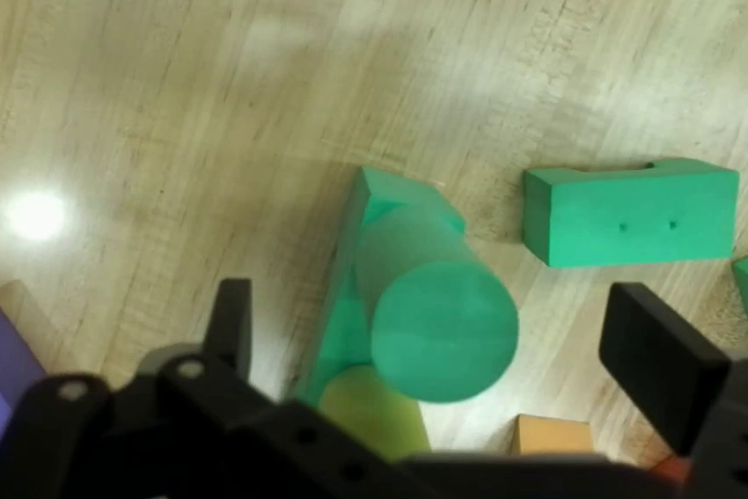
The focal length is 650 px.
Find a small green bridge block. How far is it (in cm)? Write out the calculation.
Pixel: (643, 216)
Edges: (628, 171), (635, 263)
Span in the image = √((635 - 628)² + (263 - 171)²) = 92 px
Actual span ≈ 3.9 cm
Distance = focal length × actual span / span in the image = 650 × 3.9 / 92 = 27.6 cm
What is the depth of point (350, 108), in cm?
30.1
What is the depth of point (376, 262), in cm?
18.7
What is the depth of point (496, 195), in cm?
30.6
